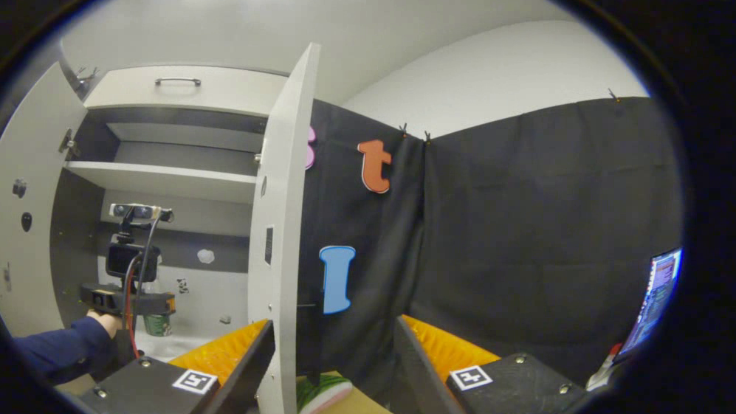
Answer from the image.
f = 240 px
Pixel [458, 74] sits 123 centimetres from the camera.
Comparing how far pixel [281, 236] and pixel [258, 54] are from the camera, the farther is pixel [258, 54].
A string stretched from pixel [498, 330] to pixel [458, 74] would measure 156 centimetres.
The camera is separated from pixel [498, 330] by 66 centimetres.
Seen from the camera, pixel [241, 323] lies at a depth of 58 centimetres.
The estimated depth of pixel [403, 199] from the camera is 106 centimetres.
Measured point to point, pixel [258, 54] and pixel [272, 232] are 202 centimetres apart.
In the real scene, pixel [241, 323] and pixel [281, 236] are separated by 63 centimetres, point to point.
